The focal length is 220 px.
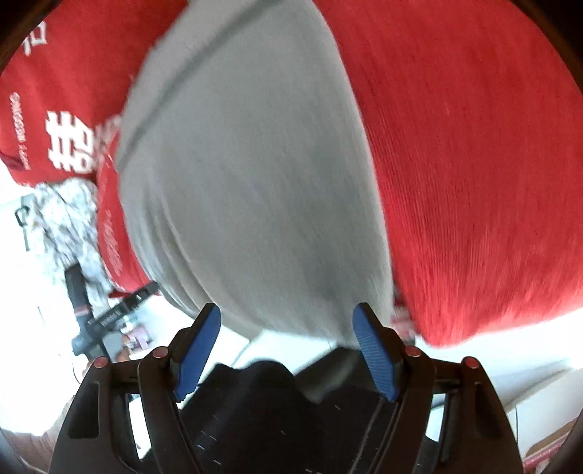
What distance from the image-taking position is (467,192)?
0.07m

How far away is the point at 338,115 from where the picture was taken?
9.1 cm

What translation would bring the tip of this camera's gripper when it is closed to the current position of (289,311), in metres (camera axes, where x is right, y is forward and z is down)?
(0.001, 0.026, 0.008)

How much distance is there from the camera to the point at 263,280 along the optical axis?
158 mm

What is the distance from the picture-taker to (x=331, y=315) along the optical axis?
0.14m

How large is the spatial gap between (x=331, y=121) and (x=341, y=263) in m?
0.07

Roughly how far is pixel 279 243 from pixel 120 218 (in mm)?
519

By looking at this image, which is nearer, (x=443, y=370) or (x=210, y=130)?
(x=443, y=370)

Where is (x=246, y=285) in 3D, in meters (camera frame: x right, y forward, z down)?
(-0.031, 0.172, 0.029)

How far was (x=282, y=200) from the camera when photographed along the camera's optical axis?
0.13 meters

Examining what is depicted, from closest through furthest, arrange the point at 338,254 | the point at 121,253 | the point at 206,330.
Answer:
1. the point at 206,330
2. the point at 338,254
3. the point at 121,253

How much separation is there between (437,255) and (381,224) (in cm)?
3.4

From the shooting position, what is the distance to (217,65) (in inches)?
5.06

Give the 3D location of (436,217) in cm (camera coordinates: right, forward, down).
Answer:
(7.2, 8.9, -1.5)

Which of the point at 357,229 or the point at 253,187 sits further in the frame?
the point at 253,187

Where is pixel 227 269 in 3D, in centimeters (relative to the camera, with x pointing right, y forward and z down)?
(-4.8, 18.0, 1.7)

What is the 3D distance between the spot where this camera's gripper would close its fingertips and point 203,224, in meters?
0.10

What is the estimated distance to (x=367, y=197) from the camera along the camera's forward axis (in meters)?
0.10

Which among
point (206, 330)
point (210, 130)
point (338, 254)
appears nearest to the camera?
point (206, 330)

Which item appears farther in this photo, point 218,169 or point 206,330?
point 218,169

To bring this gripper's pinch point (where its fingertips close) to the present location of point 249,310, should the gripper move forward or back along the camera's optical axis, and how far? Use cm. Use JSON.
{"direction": "forward", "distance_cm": 5.9}

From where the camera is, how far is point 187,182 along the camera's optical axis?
180 mm

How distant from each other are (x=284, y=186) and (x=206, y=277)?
12.8 cm

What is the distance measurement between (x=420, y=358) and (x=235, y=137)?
15.9cm

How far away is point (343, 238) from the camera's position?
0.11 metres

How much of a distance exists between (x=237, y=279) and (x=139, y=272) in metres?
0.42

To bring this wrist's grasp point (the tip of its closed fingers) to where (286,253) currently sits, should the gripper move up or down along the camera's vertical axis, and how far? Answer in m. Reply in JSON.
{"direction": "up", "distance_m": 0.034}
